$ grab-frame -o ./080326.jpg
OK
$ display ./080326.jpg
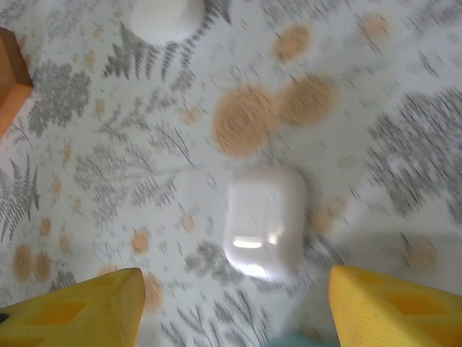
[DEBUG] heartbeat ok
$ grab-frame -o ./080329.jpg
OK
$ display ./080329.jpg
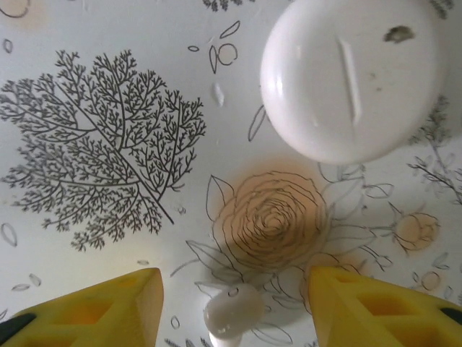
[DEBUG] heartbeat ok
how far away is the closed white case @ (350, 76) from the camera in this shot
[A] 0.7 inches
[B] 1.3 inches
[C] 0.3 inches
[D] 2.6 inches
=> [D]
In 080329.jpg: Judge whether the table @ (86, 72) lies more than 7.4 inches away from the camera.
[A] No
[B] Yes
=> [A]
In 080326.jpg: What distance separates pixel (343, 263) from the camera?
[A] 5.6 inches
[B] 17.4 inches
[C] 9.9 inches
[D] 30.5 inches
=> [A]
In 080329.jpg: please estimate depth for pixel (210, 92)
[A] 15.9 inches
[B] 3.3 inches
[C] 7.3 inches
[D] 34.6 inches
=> [B]
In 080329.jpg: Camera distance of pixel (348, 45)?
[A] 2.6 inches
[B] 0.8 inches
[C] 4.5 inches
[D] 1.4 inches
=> [A]
